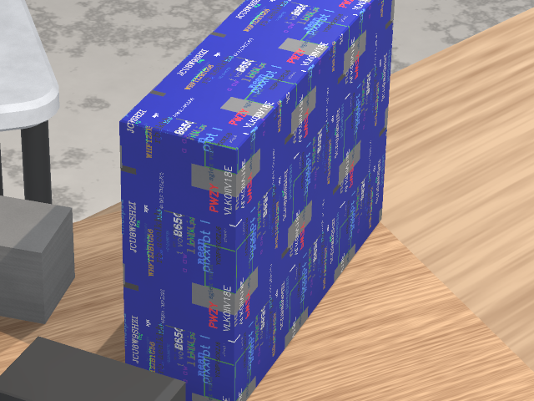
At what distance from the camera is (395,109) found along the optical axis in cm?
126.2

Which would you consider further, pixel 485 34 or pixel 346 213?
pixel 485 34

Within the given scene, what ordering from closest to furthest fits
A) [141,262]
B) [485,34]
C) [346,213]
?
[141,262] → [346,213] → [485,34]

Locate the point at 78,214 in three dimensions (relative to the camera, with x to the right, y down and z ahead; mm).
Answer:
(-251, 18, 2606)

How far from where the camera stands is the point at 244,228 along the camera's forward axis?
93.6cm

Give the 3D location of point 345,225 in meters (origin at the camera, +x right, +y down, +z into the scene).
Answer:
(0.044, 0.014, 1.084)

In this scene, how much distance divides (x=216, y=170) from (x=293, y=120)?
68 mm

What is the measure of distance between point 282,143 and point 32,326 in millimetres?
190

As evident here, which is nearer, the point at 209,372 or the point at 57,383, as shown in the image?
the point at 57,383

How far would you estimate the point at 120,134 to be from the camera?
3.041 feet

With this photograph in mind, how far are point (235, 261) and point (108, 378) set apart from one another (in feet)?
0.278

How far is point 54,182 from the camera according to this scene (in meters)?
2.672

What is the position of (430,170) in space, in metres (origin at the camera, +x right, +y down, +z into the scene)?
(0.101, -0.019, 1.200)

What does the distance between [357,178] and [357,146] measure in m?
0.022

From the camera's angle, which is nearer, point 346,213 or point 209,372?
point 209,372

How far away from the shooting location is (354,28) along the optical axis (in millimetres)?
1017

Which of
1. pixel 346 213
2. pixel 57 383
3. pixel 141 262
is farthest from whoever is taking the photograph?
pixel 346 213

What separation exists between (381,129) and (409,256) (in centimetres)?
7.5

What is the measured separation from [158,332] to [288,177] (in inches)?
4.01

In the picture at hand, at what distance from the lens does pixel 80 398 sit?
2.931 ft

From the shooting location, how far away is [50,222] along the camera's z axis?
41.46 inches

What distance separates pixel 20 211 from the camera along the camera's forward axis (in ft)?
3.483

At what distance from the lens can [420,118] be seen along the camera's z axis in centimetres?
125.3
